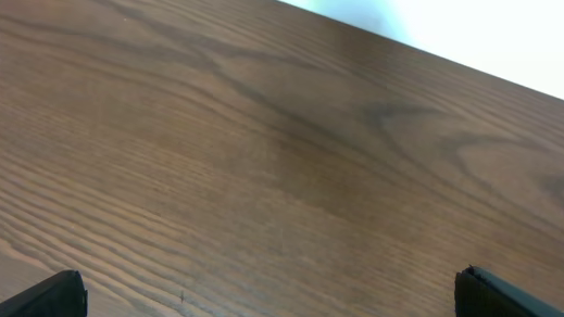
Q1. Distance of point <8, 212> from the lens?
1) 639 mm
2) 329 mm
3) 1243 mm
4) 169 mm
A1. 2

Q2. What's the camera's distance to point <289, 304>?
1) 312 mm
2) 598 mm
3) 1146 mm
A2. 1

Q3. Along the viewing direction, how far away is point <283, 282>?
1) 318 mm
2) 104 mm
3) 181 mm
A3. 1

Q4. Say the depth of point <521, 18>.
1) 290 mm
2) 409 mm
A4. 2

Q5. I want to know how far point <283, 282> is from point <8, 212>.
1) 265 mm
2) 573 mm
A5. 1

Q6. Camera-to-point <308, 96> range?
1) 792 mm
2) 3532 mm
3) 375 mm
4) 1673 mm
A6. 3

